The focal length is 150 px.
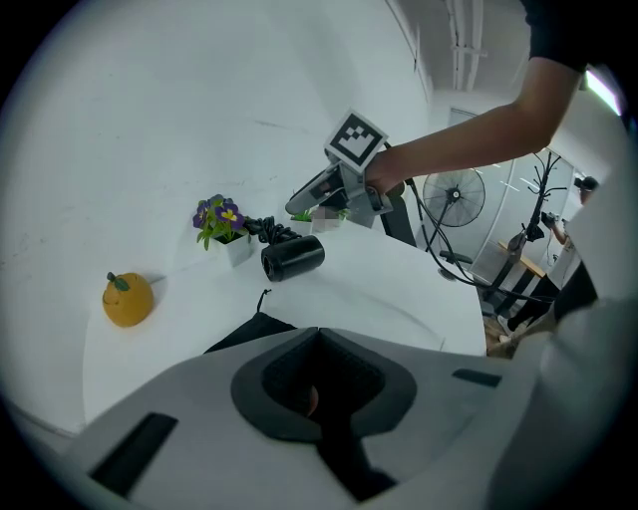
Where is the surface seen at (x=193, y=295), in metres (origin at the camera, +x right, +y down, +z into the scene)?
(-0.233, 0.079, 0.232)

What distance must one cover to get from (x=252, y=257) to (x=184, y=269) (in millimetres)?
164

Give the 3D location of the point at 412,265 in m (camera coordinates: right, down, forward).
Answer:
(0.286, 0.035, 0.410)

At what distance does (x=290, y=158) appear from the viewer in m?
0.371

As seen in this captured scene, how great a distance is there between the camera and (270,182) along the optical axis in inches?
14.30

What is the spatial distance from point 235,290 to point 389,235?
0.622 m

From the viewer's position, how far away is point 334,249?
17.14 inches

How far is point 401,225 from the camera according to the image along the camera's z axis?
0.756 meters

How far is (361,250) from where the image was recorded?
0.451 metres

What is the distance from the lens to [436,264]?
17.04 inches

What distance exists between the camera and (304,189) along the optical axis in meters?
0.226

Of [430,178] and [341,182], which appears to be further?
[430,178]

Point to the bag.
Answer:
(250, 333)

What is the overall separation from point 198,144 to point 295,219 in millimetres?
296

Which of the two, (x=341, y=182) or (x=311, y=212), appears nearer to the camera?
(x=341, y=182)

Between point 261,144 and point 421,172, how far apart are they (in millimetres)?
336

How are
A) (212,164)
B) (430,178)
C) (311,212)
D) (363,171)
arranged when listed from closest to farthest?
(363,171)
(212,164)
(311,212)
(430,178)

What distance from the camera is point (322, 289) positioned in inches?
11.74
